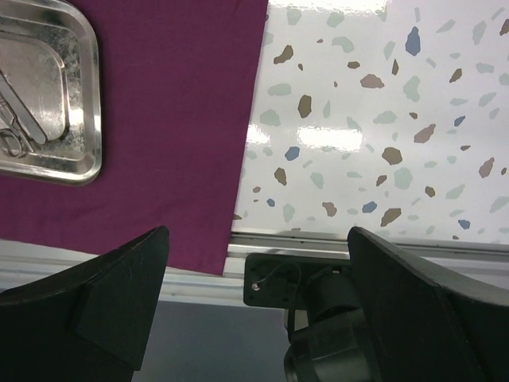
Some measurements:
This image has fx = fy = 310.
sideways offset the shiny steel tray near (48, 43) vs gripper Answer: left by 7.1 in
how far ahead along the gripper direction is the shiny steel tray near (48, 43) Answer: 7.4 in
